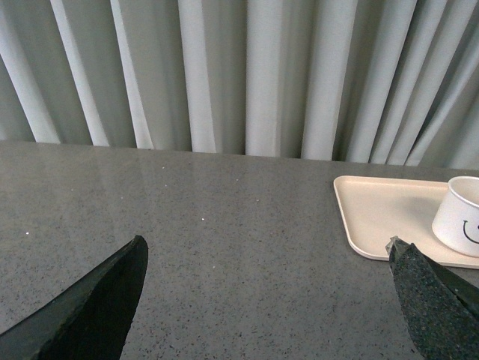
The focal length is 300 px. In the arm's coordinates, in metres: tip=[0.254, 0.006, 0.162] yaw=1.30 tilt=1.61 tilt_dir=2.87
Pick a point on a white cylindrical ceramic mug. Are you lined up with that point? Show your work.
White cylindrical ceramic mug: at (456, 220)
Where the gripper would land, going straight down: below the image
Offset right in the image ~ 0.297 m
Offset up in the image ~ 0.260 m
Image right, in the arm's axes = (cos(yaw), sin(yaw)) = (cos(1.30), sin(1.30)) = (0.267, 0.964)
Image up, in the arm's axes = (-sin(yaw), cos(yaw)) = (-0.964, 0.267)
Move = offset right * image right + offset up * image up = 0.297 * (0.267, 0.964) + 0.260 * (-0.964, 0.267) = (-0.171, 0.356) m
Goal = tip + move = (0.254, 0.006) + (-0.171, 0.356) = (0.083, 0.362) m
Distance to move = sqrt((-0.171)**2 + 0.356**2) = 0.395 m
Lined up (within 0.02 m)? 0.395 >= 0.02, so no
